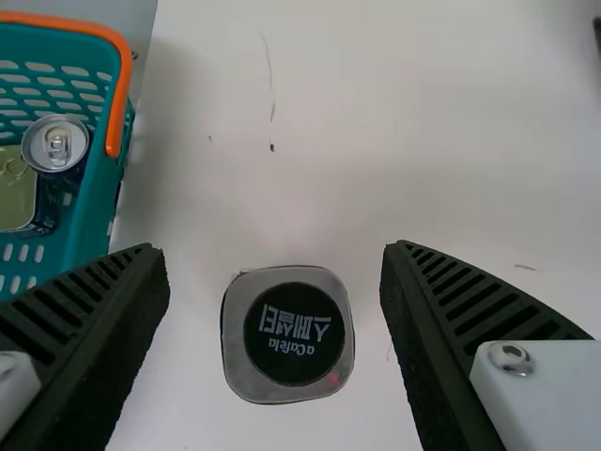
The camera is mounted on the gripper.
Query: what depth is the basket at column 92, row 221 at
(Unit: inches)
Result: approximately 10.1 in
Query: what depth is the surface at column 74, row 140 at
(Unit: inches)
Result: approximately 12.4 in
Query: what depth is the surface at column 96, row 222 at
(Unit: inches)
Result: approximately 10.5 in
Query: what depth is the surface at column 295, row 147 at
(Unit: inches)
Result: approximately 13.5 in
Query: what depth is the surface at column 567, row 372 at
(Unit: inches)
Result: approximately 2.4 in
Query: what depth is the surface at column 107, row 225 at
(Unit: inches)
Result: approximately 11.6 in
